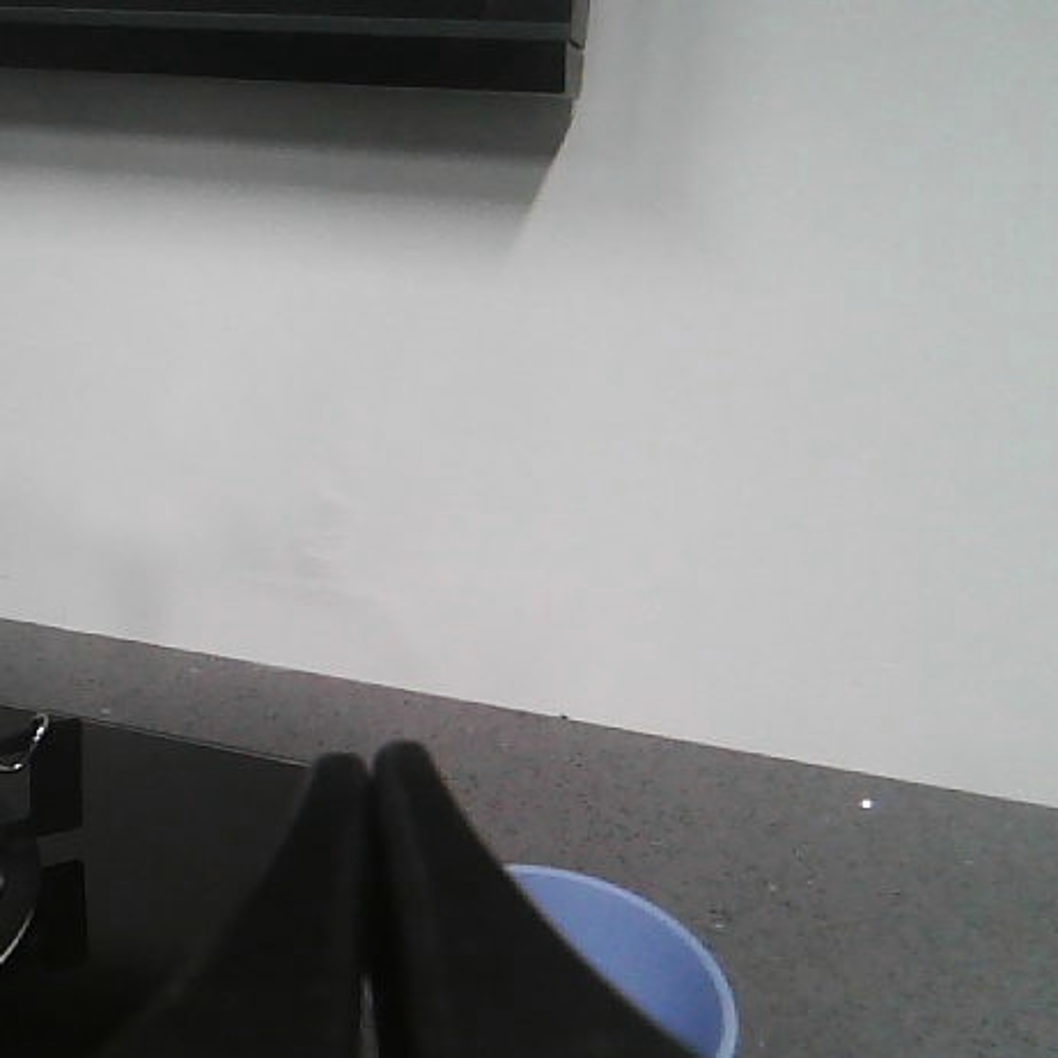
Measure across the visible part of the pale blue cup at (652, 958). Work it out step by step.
Actual size ≈ 6.5 cm
Edges: (553, 867), (740, 1040)
Apparent size = √((740 − 553)² + (1040 − 867)²) = 255 px
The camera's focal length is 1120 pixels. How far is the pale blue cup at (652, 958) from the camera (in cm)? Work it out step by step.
Depth = focal length × actual size ÷ apparent size = 1120 × 6.5 ÷ 255 = 28.5 cm
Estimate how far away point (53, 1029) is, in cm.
36.4
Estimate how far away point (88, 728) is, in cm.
53.9
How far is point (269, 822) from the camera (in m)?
0.475
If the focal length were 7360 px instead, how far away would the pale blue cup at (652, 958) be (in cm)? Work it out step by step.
Depth = focal length × actual size ÷ apparent size = 7360 × 6.5 ÷ 255 = 187.6 cm
